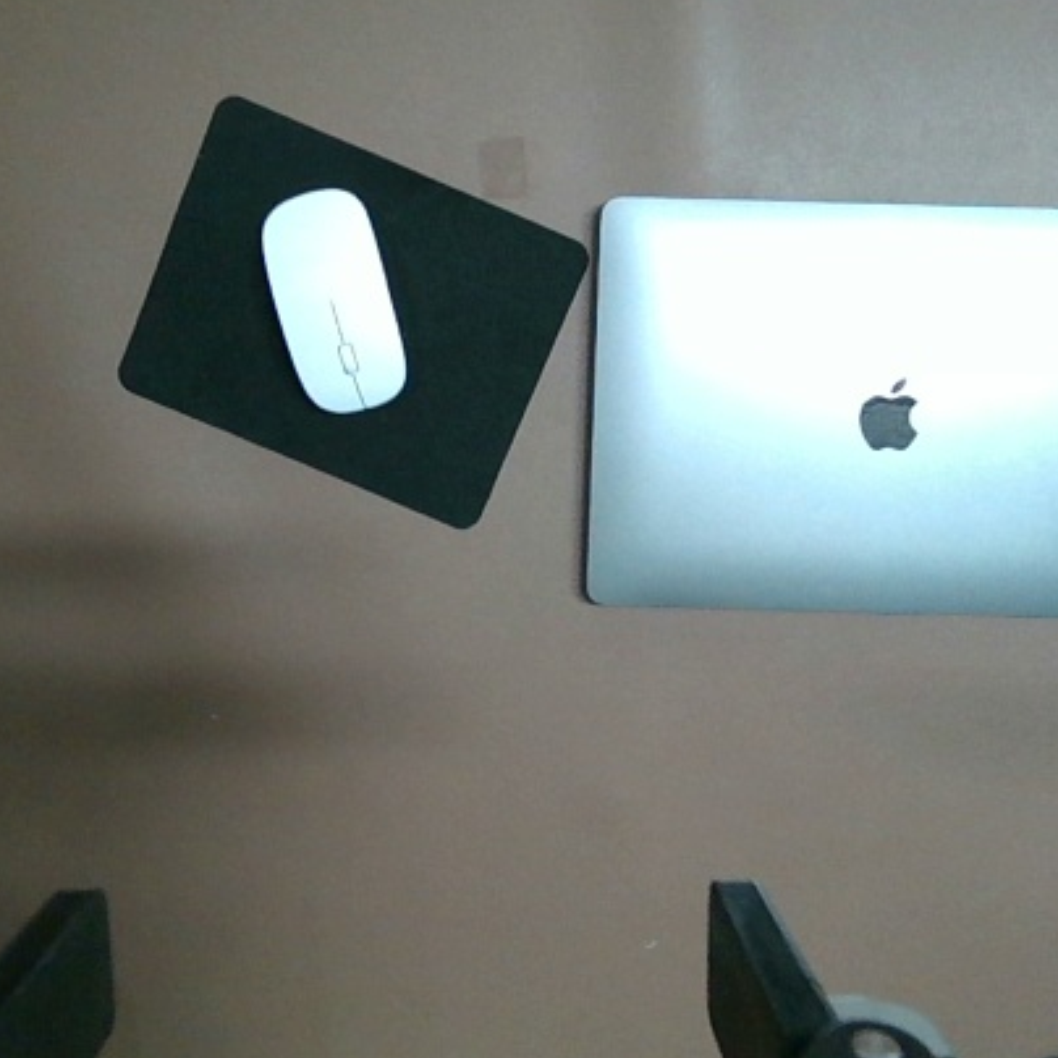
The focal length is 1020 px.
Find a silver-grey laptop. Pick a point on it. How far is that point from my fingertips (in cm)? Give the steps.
Where the fingertips would meet: at (415, 908), depth ≈ 16.4 cm
Silver-grey laptop: at (870, 407), depth ≈ 52.2 cm
Ahead = object depth − fingertip depth = 52.2 − 16.4 = 35.8 cm
Right of the fingertips ≈ 21.2 cm
Down from the fingertips ≈ -12.3 cm
Total distance = √(ahead² + right² + down²) = √(35.8² + 21.2² + (-12.3)²) = 43.4 cm
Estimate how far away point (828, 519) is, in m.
0.532
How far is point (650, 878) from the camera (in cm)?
57.3
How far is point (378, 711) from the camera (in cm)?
56.2
